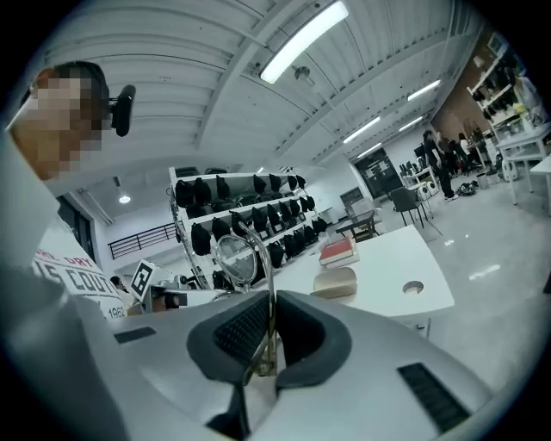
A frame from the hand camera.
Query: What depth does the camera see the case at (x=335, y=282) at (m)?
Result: That's 0.4 m.
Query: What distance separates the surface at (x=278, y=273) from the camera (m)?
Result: Close to 1.4 m.
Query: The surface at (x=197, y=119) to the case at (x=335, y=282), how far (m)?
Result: My estimate is 2.3 m.
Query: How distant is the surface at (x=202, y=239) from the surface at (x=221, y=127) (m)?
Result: Estimated: 1.8 m.
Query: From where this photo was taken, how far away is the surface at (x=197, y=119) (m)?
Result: I'd estimate 1.3 m.
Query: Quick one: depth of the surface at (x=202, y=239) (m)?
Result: That's 0.9 m.
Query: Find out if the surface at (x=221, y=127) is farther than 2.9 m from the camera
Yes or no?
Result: No.
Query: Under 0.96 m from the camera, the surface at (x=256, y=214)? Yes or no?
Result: No.
